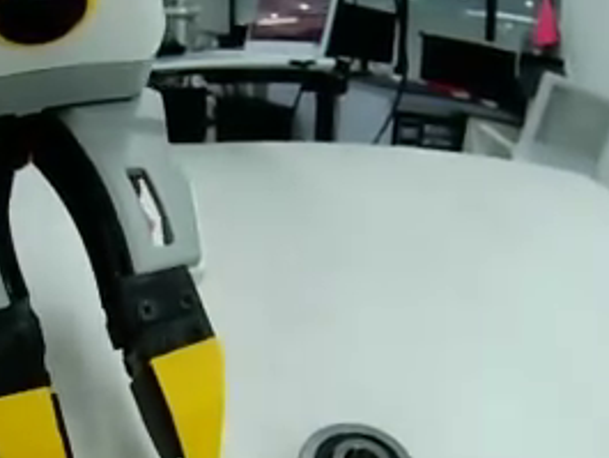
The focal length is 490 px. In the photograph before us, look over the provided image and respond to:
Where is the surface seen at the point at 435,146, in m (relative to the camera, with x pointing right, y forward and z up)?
(0.594, 2.107, 0.381)

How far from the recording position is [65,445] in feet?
0.329

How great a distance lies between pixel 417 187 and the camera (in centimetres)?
54.2

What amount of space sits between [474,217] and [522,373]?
0.264 m

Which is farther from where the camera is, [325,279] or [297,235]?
[297,235]

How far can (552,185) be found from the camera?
0.782 metres

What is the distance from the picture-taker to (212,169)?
1.620 feet

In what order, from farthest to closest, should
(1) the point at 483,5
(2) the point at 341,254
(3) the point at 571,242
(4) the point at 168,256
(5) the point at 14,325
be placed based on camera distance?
(1) the point at 483,5
(3) the point at 571,242
(2) the point at 341,254
(4) the point at 168,256
(5) the point at 14,325

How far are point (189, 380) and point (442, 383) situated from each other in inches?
5.80

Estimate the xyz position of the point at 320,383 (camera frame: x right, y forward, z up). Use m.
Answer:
(0.009, 0.209, -0.067)

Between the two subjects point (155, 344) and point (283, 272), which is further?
point (283, 272)

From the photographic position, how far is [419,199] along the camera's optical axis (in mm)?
500

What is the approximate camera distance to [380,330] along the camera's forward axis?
0.258 m

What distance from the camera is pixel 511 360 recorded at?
25.5cm

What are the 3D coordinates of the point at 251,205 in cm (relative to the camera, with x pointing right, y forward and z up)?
(-4.3, 40.4, 1.9)

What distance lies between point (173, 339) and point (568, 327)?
0.294 meters

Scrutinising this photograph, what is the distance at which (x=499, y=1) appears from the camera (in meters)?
3.084

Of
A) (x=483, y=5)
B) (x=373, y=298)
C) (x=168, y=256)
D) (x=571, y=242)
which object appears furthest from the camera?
(x=483, y=5)

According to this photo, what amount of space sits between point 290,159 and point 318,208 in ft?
0.532

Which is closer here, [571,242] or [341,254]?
[341,254]

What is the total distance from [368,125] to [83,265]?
1857mm

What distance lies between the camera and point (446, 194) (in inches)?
21.28

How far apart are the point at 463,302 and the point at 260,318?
0.141 meters
